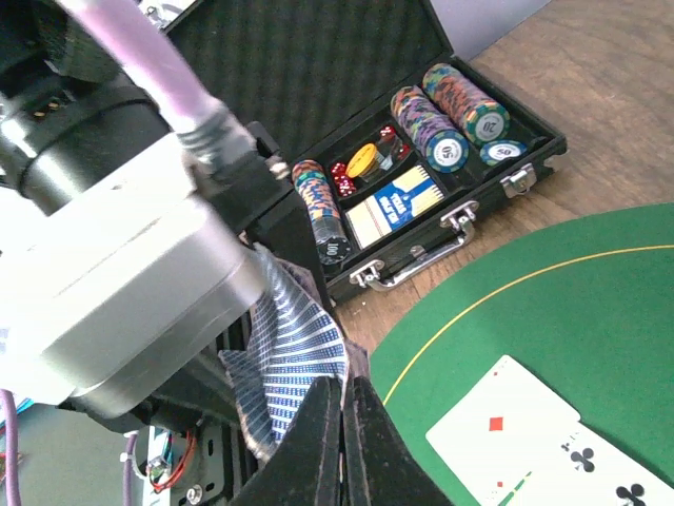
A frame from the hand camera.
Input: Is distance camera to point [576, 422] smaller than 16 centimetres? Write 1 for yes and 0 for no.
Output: 0
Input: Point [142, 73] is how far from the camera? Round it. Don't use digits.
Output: eight centimetres
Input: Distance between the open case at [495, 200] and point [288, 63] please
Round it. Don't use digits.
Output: twenty-eight centimetres
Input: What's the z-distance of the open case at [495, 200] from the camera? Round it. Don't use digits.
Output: thirty-five centimetres
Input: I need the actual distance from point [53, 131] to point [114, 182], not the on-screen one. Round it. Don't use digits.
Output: six centimetres
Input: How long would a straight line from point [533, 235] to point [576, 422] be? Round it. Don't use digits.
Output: fifteen centimetres
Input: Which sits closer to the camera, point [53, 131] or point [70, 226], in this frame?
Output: point [70, 226]
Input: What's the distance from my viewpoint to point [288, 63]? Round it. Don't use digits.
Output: forty-seven centimetres
